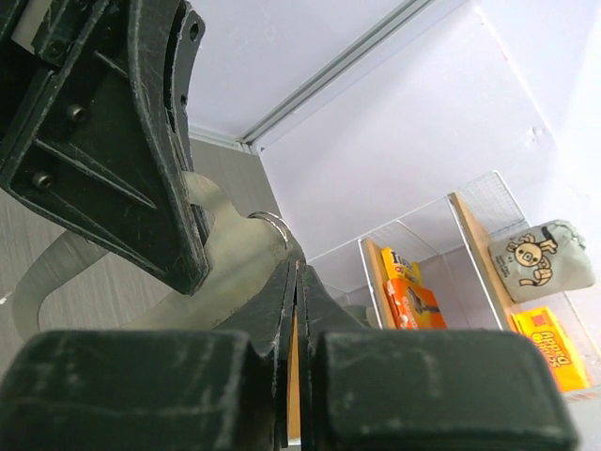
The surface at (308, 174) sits 92.6 cm from the camera.
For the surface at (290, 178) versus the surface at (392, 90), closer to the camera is the surface at (392, 90).
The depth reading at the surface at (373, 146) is 83.2 cm.
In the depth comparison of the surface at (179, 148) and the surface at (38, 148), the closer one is the surface at (38, 148).
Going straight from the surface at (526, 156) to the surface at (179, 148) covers 69.2 cm.
